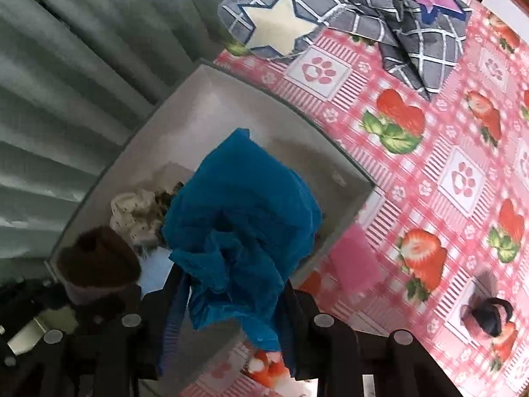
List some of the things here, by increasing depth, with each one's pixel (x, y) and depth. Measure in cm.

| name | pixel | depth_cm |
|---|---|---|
| brown cloth | [99, 258] | 15.3 |
| pink sponge | [356, 268] | 25.1 |
| gray storage box | [204, 110] | 30.8 |

